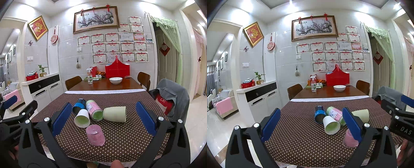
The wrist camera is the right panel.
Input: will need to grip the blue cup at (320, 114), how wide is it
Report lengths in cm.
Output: Close to 6.6 cm.
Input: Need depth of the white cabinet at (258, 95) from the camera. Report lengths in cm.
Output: That's 112.1 cm.
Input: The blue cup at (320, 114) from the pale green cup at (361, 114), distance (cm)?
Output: Straight line: 22.3 cm.
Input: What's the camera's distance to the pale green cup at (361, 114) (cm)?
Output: 32.0 cm, roughly.
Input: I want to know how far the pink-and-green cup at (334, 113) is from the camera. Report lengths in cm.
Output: That's 39.4 cm.
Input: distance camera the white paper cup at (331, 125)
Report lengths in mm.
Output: Roughly 335 mm from the viewpoint.
